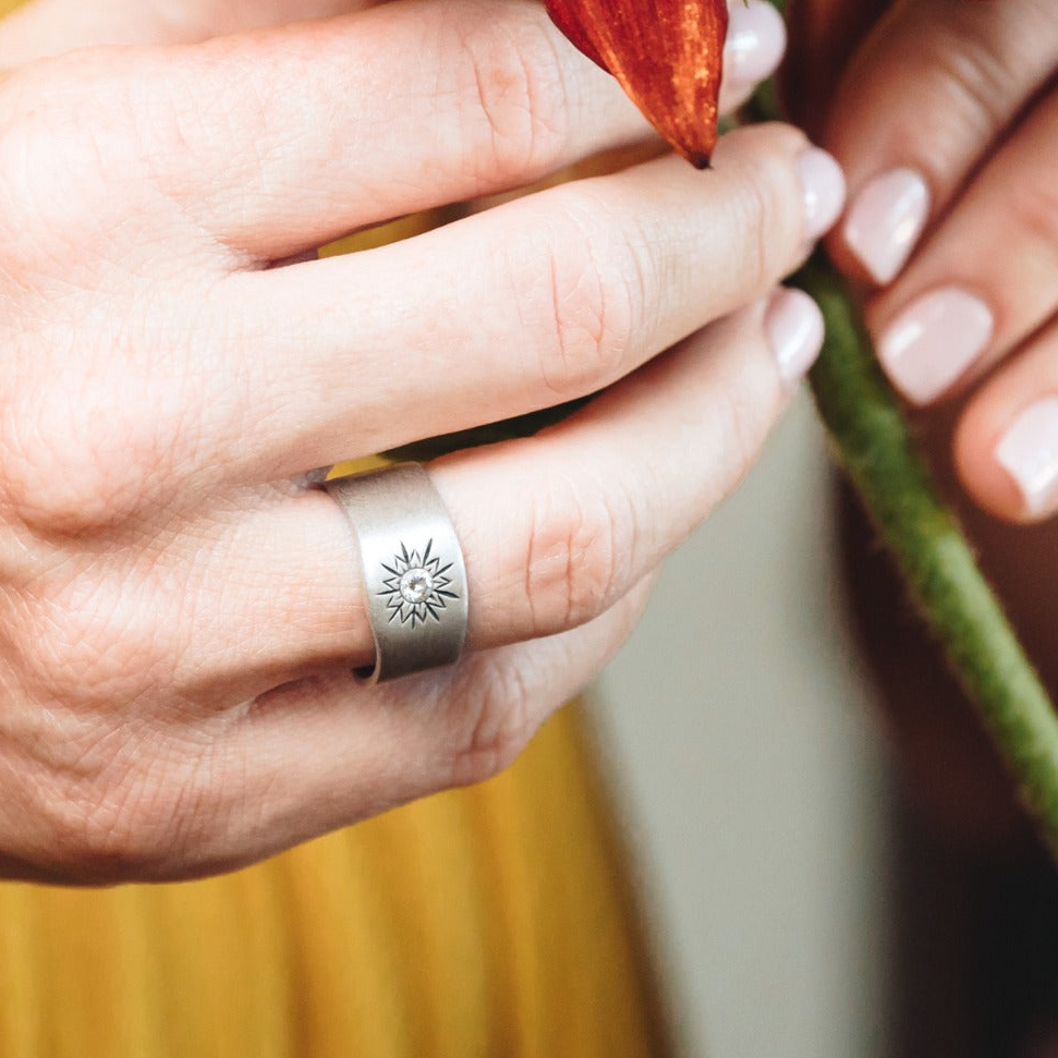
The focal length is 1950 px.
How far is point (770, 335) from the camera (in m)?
0.22
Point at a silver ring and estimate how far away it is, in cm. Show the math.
Position in the image: (405, 568)
Edges: (385, 469), (424, 670)
Span in pixels = √((424 − 385)² + (670 − 469)²) = 205 px
True span ≈ 2.1 cm
Depth = focal length × true span / span in pixels = 1950 × 2.1 / 205 = 20.0 cm
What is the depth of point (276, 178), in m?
0.19
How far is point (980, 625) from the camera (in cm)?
21.3
